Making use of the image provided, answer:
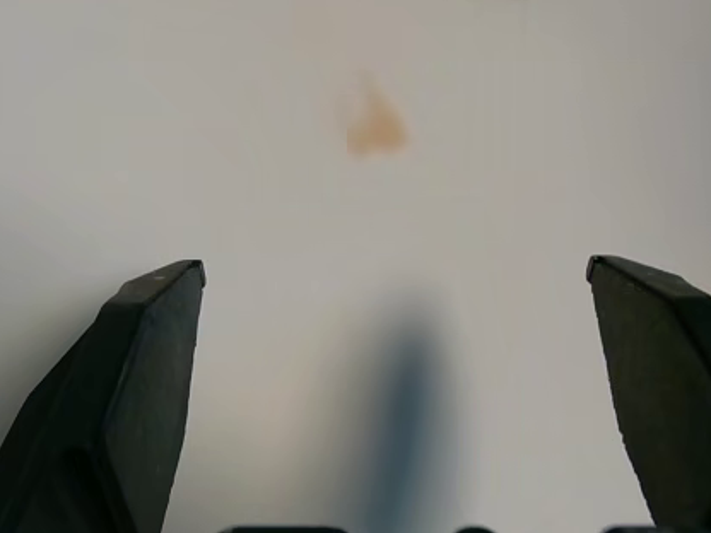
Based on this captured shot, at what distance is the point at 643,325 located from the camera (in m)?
0.101

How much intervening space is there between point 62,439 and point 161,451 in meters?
0.023

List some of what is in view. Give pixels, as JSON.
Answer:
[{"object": "water", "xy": [378, 127]}]

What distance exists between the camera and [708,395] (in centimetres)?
8.2

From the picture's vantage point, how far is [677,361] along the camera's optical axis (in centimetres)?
9.1

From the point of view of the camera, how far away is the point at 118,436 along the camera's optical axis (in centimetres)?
7.7

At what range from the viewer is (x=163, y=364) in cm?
9.6

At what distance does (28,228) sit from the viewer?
0.136 m

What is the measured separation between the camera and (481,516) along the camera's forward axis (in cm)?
14.6

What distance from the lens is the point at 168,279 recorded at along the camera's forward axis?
0.105 m

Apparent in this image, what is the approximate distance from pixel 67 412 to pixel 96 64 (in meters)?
0.110

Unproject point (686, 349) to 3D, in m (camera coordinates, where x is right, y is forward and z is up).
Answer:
(0.043, 0.088, -0.011)

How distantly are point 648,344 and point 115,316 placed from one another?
7.6 centimetres

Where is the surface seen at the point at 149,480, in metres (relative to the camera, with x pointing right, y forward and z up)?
(-0.027, 0.087, -0.028)
